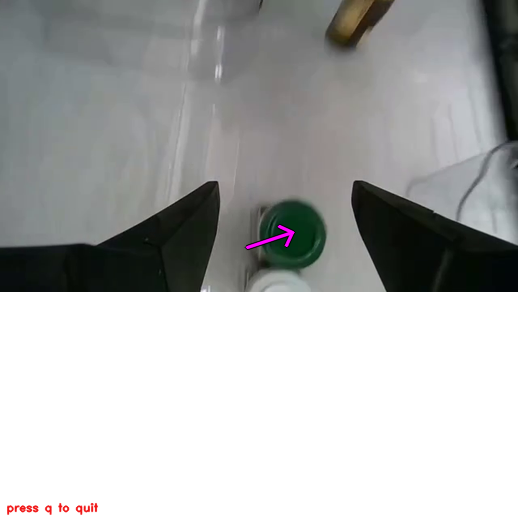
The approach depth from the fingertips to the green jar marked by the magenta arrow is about 4.2 cm.
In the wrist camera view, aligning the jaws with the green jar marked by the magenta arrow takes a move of 0.8 cm to the right and 5.4 cm down.
